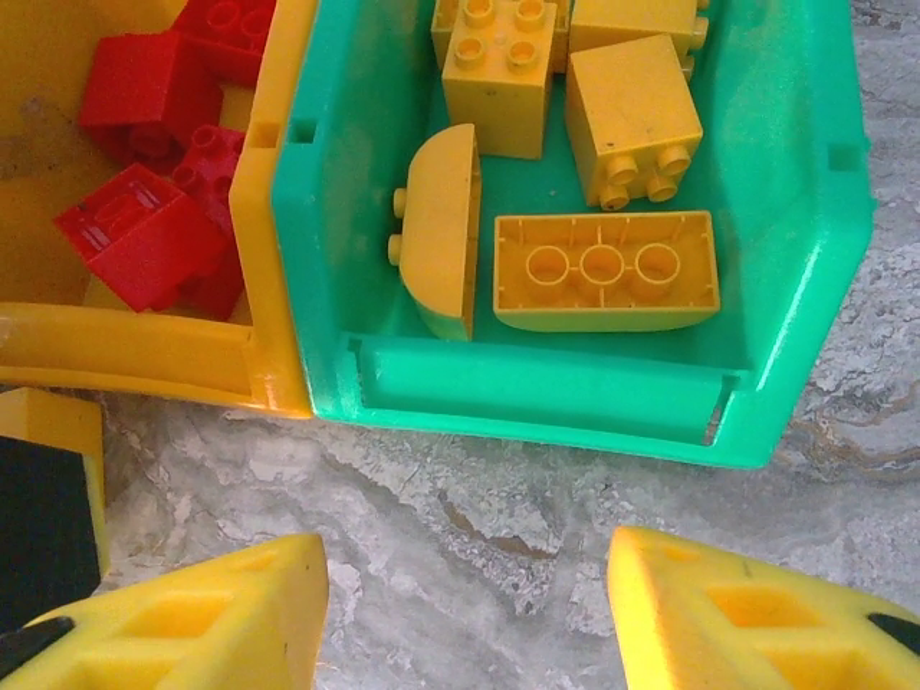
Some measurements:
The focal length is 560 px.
Q: If this photo were rotated 90 degrees counterclockwise, would the red lego located at x=151, y=94 be below or above the yellow lego located at x=595, y=272?
A: Below
Q: Which way, left or right, should the view swing so the shot moves off the red lego located at x=151, y=94 and onto the yellow brick located at x=496, y=68?
A: Right
Q: If the picture were flipped upside down, would the red lego located at x=151, y=94 be below the yellow lego located at x=595, y=272?
A: Yes
